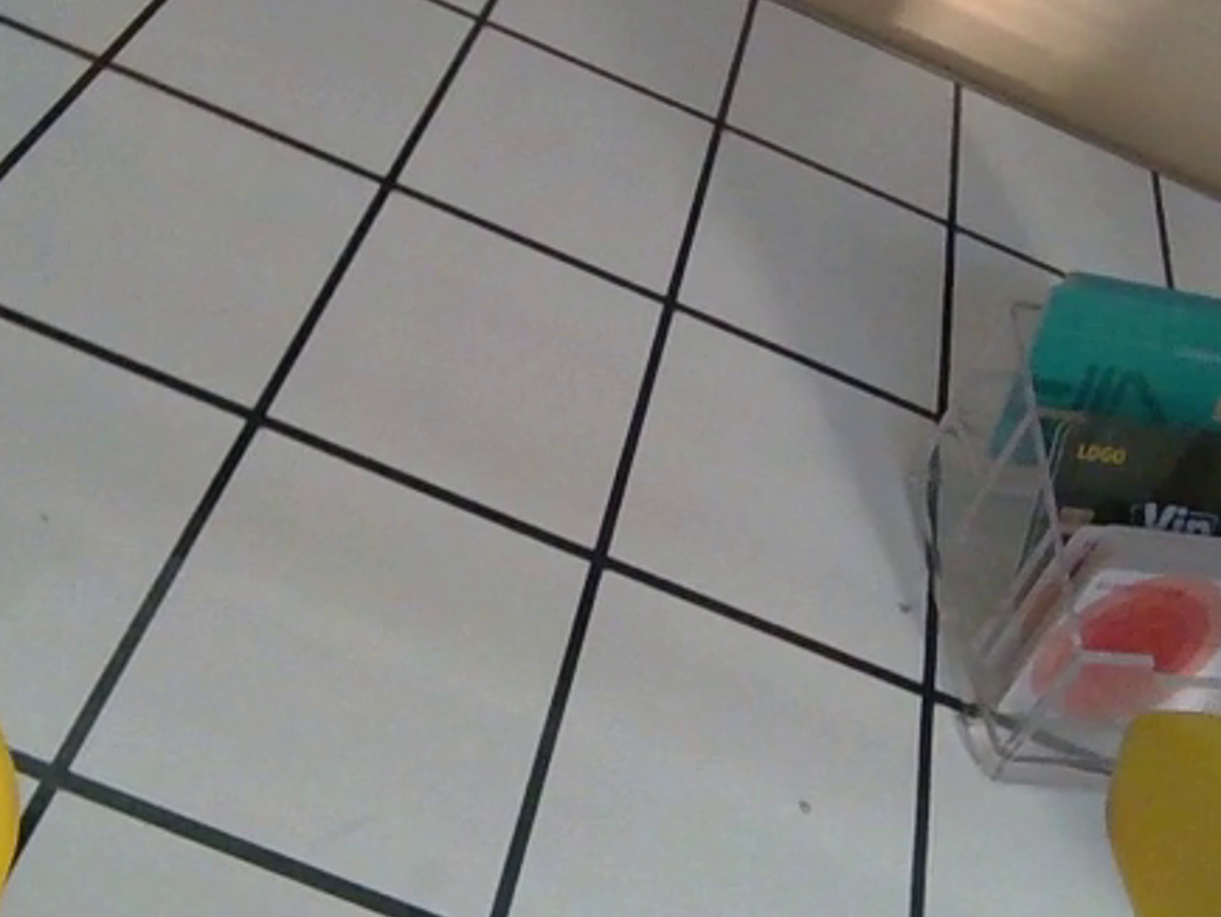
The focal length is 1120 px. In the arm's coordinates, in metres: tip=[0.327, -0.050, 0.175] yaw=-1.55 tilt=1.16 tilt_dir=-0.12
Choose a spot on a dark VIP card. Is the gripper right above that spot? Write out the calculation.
Dark VIP card: at (1163, 479)
Where the gripper would land: below the picture
Error right in the picture: about 0.214 m
Error up in the picture: about 0.135 m
Picture right, in the arm's axes = (cos(yaw), sin(yaw)) = (cos(-1.55), sin(-1.55)) = (0.021, -1.000)
Picture up, in the arm's axes = (-sin(yaw), cos(yaw)) = (1.000, 0.021)
Move = error right * picture right + error up * picture up = 0.214 * (0.021, -1.000) + 0.135 * (1.000, 0.021) = (0.139, -0.211) m
Goal = tip + move = (0.327, -0.050) + (0.139, -0.211) = (0.466, -0.261) m
Distance to move = sqrt(0.139^2 + (-0.211)^2) = 0.253 m
Lined up (within 0.02 m)? 0.253 >= 0.02, so no
